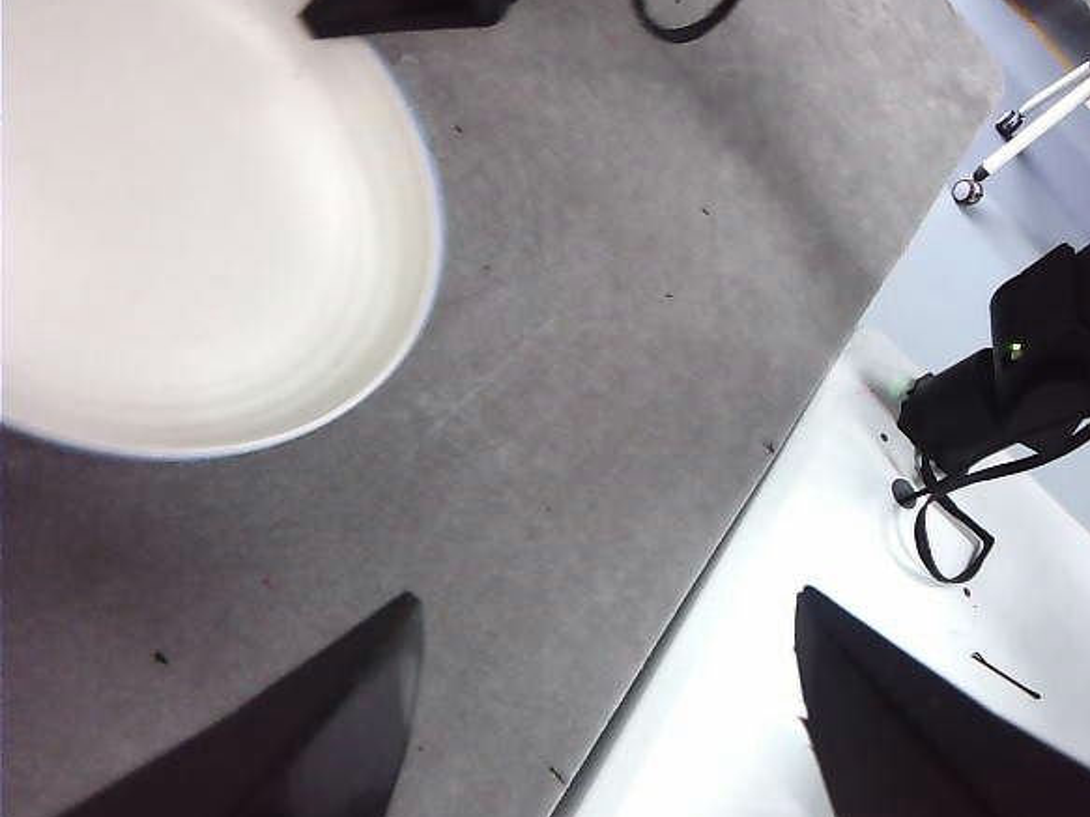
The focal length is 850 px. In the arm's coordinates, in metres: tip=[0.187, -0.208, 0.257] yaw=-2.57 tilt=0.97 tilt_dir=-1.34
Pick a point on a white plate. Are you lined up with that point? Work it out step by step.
White plate: pixel (221, 199)
Going straight down, the gripper lands at: (330, 797)
Gap right in the image: about -0.081 m
Gap up in the image: about 0.190 m
Image right, in the arm's axes = (cos(yaw), sin(yaw)) = (cos(-2.57), sin(-2.57)) = (-0.841, -0.541)
Image up, in the arm's axes = (-sin(yaw), cos(yaw)) = (0.541, -0.841)
Move = gap right * image right + gap up * image up = -0.081 * (-0.841, -0.541) + 0.190 * (0.541, -0.841) = (0.171, -0.116) m
Goal = tip + move = (0.187, -0.208) + (0.171, -0.116) = (0.358, -0.324) m
Length of the move = sqrt(0.171^2 + (-0.116)^2) = 0.207 m
Lined up (within 0.02 m)? 0.207 >= 0.02, so no
